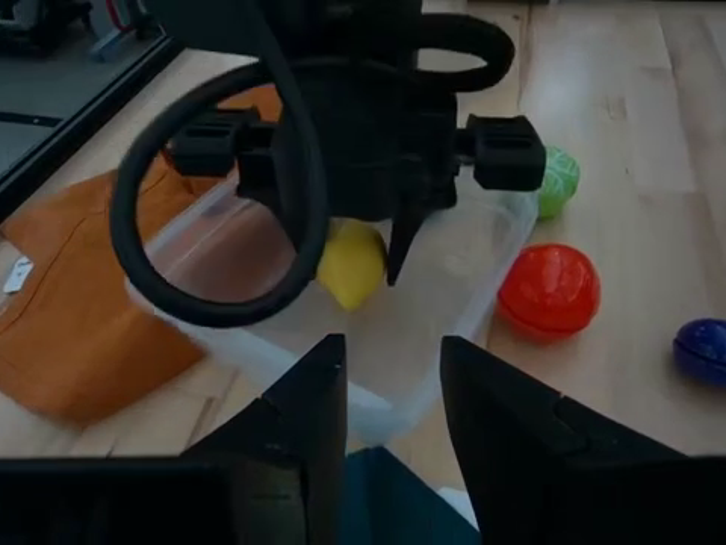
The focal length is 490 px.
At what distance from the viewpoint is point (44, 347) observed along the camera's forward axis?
298 mm

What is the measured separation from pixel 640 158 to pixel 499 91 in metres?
0.144

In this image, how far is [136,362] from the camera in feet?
0.888

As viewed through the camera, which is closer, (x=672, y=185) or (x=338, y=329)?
(x=338, y=329)

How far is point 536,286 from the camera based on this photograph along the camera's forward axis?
10.41 inches

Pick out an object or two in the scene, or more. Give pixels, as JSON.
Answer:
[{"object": "clear tupperware", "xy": [471, 309]}]

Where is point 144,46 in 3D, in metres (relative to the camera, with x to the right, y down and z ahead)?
(-1.182, -1.221, 2.610)

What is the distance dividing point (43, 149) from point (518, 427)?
1.596 feet

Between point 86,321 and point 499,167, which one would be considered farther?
point 86,321

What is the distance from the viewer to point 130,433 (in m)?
0.263

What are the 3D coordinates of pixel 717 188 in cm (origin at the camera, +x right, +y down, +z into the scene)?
(26.0, -6.1, 36.3)

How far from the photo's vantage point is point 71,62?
2.549 meters

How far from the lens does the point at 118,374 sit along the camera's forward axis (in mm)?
265

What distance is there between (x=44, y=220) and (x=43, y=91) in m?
2.539

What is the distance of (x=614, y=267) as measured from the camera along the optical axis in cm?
31.9

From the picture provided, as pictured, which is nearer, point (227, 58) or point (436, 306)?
point (436, 306)

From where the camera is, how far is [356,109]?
0.185 metres

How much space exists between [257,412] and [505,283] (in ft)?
0.742
